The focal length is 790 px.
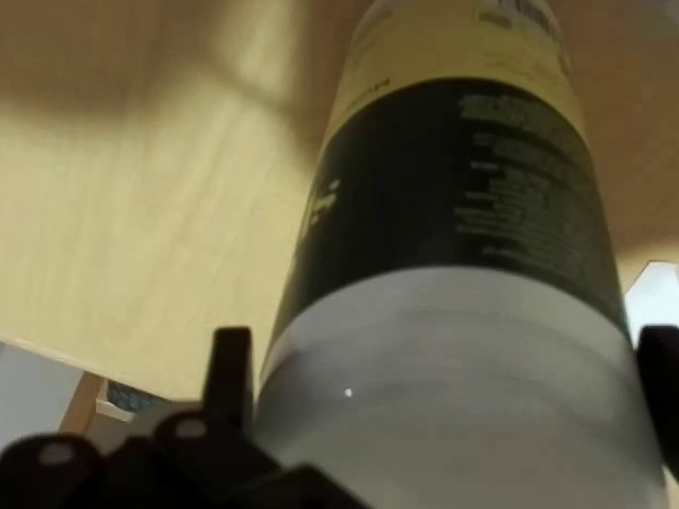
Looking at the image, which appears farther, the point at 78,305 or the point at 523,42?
the point at 78,305

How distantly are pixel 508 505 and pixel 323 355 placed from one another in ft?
0.134

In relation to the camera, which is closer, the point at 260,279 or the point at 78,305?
the point at 260,279

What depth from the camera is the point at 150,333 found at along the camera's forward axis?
46.0cm

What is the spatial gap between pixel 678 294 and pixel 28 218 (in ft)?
1.086

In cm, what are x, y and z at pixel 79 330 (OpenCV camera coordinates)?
(-15.7, 4.6, 46.7)

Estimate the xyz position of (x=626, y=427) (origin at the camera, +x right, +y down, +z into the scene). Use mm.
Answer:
(49, 30, 136)

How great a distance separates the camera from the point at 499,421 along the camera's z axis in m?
0.130

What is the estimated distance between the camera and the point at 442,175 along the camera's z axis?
175 millimetres

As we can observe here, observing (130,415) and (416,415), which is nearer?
(416,415)

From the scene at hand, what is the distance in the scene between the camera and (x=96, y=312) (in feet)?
1.492

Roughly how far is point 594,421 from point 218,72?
251mm

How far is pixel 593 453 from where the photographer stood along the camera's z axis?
130 millimetres

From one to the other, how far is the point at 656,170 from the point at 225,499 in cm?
30.0

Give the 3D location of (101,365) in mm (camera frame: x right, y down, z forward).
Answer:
(-150, 70, 487)

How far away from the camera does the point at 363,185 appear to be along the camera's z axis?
18.2 centimetres

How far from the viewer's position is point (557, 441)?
130mm

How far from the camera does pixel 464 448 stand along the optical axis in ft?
0.425

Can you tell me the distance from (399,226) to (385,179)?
0.020 meters

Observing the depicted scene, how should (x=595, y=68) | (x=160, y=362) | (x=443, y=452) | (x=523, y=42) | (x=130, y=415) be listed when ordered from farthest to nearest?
1. (x=130, y=415)
2. (x=160, y=362)
3. (x=595, y=68)
4. (x=523, y=42)
5. (x=443, y=452)

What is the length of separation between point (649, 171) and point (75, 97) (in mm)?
256

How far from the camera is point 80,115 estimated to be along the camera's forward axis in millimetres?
364

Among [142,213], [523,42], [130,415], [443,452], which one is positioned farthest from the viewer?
[130,415]
